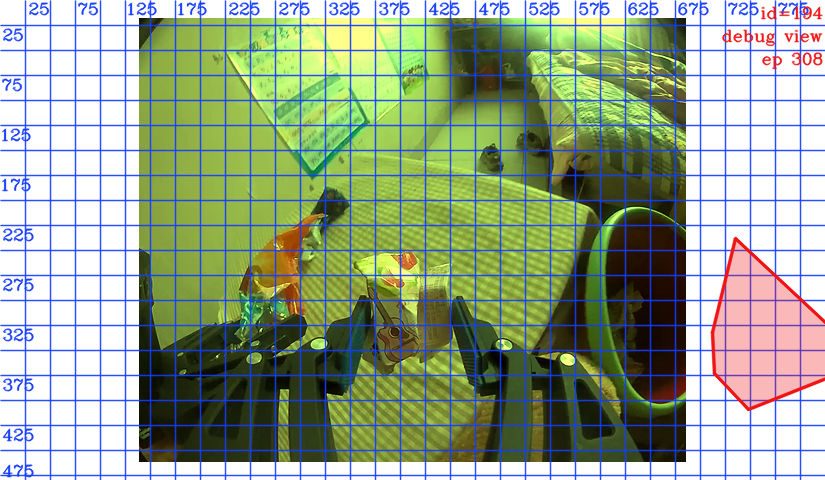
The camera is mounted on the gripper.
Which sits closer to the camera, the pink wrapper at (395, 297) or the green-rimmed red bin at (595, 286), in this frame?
The pink wrapper.
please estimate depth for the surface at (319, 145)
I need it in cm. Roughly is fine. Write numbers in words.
Seventy centimetres.
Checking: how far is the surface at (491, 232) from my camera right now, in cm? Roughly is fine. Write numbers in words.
Twenty-seven centimetres.
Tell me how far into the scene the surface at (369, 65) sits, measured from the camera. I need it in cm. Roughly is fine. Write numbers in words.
Eighty centimetres.
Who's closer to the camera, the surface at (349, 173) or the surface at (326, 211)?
The surface at (326, 211).
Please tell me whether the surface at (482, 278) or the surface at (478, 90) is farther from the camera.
The surface at (478, 90).
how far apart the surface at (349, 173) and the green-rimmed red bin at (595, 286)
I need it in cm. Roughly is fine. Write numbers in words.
Fifty centimetres.
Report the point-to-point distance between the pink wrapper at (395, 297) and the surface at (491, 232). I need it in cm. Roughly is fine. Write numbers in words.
Nineteen centimetres.
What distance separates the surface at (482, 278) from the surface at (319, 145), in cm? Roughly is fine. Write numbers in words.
Seventy-three centimetres.
